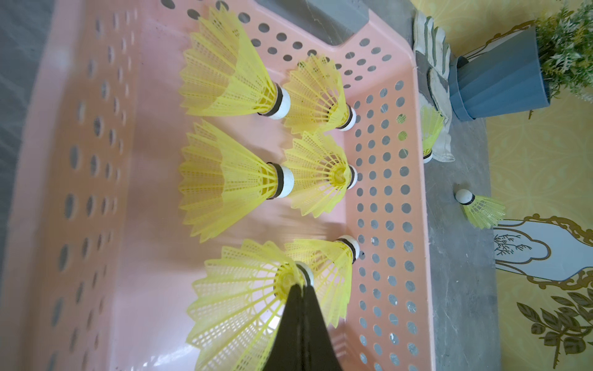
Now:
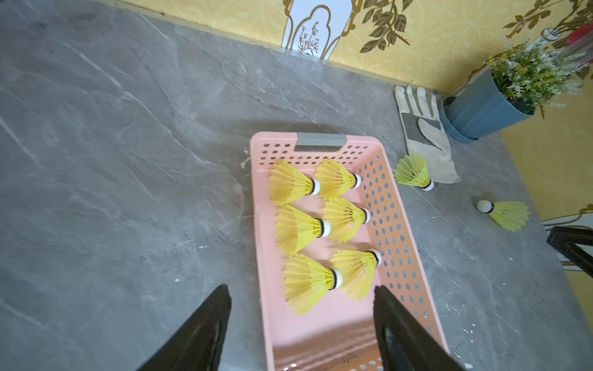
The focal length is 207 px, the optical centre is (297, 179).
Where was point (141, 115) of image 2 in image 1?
out of view
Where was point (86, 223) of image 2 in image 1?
out of view
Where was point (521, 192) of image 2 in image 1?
[487, 189]
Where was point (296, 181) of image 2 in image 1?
[243, 68]
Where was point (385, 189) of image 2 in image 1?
[398, 141]
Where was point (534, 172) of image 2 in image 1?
[498, 172]
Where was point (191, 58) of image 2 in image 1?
out of view
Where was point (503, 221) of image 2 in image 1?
[476, 216]
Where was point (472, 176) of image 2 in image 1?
[458, 160]
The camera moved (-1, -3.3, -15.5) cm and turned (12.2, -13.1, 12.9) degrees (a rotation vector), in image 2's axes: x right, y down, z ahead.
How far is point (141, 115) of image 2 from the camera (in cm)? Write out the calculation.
Match in image 1: out of view, so can't triangulate
Estimated depth ≈ 30.8 cm
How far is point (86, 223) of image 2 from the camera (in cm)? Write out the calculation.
Match in image 1: out of view, so can't triangulate
Estimated depth ≈ 24.4 cm
